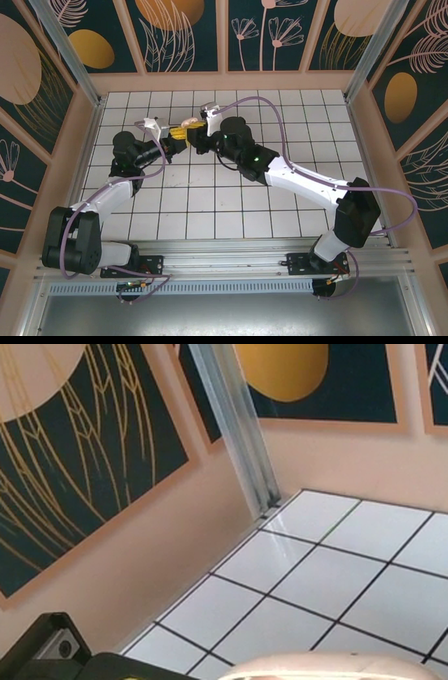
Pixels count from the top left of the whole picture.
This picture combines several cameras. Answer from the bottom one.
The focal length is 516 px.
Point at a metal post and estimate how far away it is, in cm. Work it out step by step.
Pixel: (227, 396)
Endpoints: (206, 393), (244, 380)
Size in pixels = sqrt((244 - 206)^2 + (393 - 380)^2) = 40 px
True size ≈ 5.5 cm
Distance from the camera = focal length * true size / size in pixels = 516 * 5.5 / 40 = 71.0 cm
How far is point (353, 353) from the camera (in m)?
0.554
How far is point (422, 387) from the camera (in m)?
0.521
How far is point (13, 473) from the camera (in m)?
0.574
